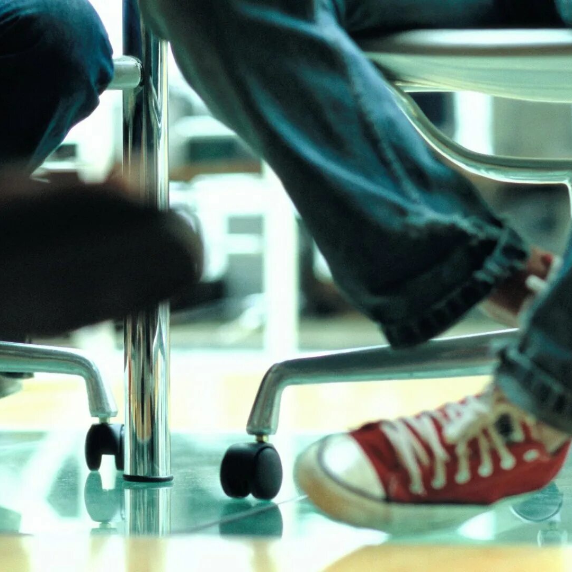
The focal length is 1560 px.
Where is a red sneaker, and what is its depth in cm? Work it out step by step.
Pixel: (428, 465)
Edges: (298, 485), (569, 443)
Size in the image = sqrt((569 - 298)^2 + (485 - 443)^2) = 274 px
Physical size: about 22.1 cm
Distance from the camera = focal length * physical size / size in the image = 1560 * 22.1 / 274 = 125.8 cm
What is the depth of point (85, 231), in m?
1.00
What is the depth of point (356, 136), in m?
1.38
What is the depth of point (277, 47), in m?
1.42
